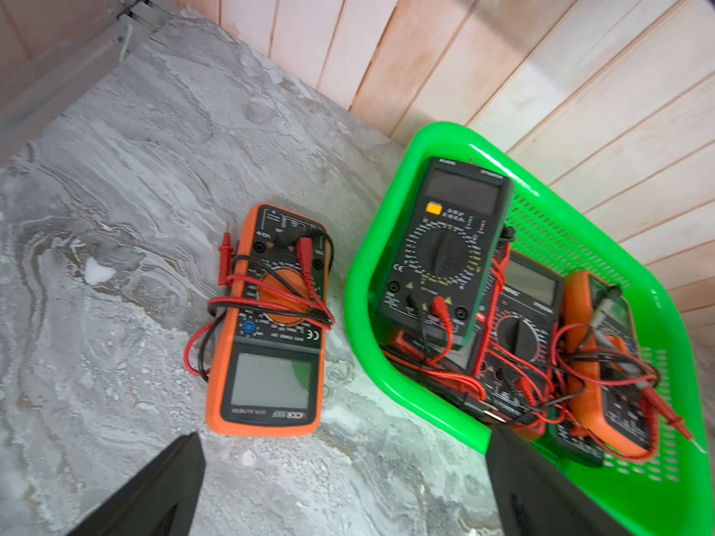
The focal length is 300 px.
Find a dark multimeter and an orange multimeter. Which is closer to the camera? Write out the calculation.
Dark multimeter: pixel (441, 261), depth ≈ 24.8 cm
Orange multimeter: pixel (269, 354), depth ≈ 22.1 cm
Compare the depths: 22.1 < 24.8
Closer to the camera: orange multimeter
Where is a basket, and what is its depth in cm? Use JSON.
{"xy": [655, 495], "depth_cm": 27.5}
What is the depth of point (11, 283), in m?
0.216
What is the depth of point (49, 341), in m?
0.213
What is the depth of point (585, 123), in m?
0.339
